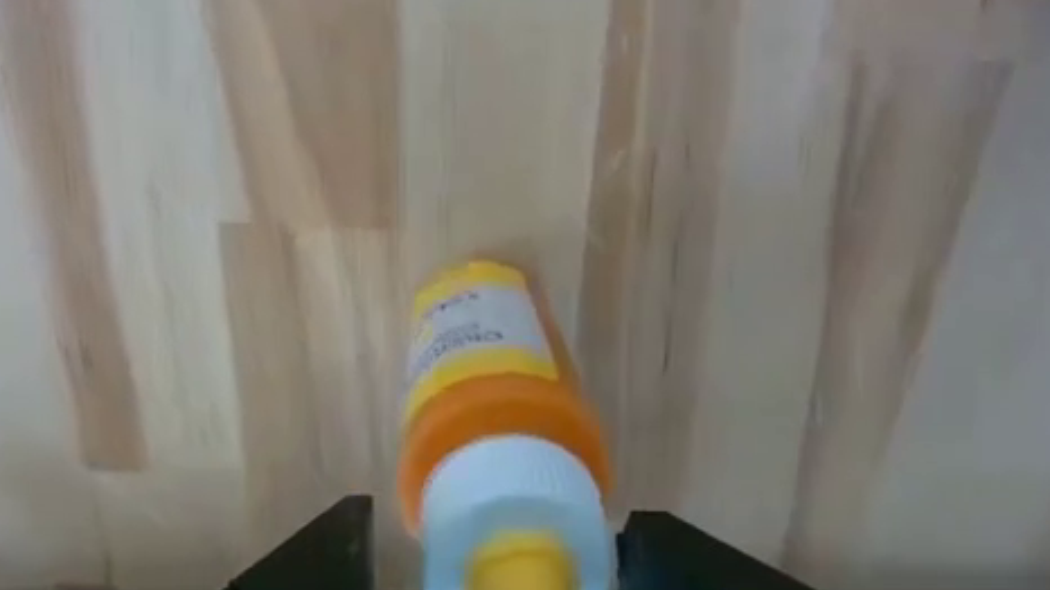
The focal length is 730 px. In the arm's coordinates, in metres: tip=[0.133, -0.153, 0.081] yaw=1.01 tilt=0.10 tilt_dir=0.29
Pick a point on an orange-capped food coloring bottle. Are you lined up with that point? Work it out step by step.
Orange-capped food coloring bottle: at (505, 478)
Spot straight below the gripper: (506, 533)
Offset right in the picture ≈ -0.002 m
Offset up in the picture ≈ 0.013 m
Picture right, in the arm's axes = (cos(yaw), sin(yaw)) = (cos(1.01), sin(1.01)) = (0.532, 0.847)
Picture up, in the arm's axes = (-sin(yaw), cos(yaw)) = (-0.847, 0.532)
Move = offset right × picture right + offset up × picture up = -0.002 × (0.532, 0.847) + 0.013 × (-0.847, 0.532) = (-0.012, 0.005) m
Target = tip + move = (0.133, -0.153) + (-0.012, 0.005) = (0.121, -0.148) m
Length of the move = √((-0.012)² + 0.005²) = 0.013 m
Lined up (within 0.02 m)? 0.013 < 0.02, so yes
